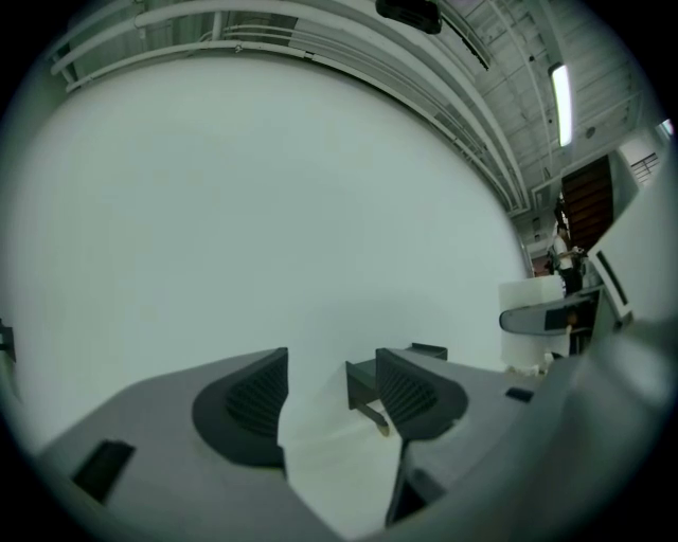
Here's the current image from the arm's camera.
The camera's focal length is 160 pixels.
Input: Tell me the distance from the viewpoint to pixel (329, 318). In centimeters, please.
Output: 26.5 centimeters
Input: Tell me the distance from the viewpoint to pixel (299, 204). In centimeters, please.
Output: 29.4 centimeters
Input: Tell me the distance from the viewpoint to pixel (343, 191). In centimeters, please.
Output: 35.3 centimeters
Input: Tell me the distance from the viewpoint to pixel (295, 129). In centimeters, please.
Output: 34.7 centimeters
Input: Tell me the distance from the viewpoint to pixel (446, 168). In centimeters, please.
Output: 79.3 centimeters
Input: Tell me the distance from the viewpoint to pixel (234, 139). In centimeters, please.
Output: 26.4 centimeters
